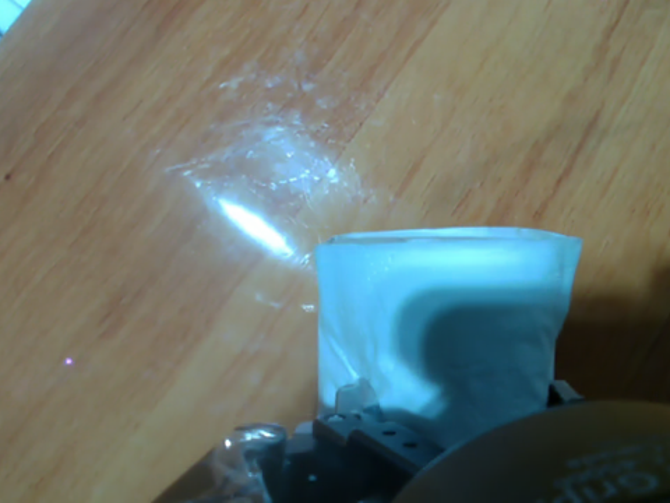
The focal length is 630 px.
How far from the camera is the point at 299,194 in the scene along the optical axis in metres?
0.305

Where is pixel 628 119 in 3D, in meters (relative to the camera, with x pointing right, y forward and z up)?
(0.140, 0.303, 0.063)

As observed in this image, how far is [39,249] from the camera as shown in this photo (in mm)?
306

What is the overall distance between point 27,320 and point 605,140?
290 mm

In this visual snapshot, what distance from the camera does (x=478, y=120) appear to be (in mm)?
304

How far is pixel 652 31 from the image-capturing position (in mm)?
303

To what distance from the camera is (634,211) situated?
30.2 cm

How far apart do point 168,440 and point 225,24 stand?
20.2 centimetres

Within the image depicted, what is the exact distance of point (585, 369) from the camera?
0.302m

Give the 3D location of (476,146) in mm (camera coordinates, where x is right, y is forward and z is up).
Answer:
(68, 304, 51)

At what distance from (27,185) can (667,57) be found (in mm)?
313

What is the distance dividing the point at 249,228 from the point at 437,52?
0.124 m

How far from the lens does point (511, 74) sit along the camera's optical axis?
0.304 metres

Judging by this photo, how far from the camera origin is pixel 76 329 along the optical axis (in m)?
0.305

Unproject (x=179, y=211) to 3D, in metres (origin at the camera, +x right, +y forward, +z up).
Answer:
(-0.075, 0.305, 0.019)

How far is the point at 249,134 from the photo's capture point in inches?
12.02

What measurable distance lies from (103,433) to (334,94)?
19.7 cm

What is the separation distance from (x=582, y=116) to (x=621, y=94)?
2.1 cm
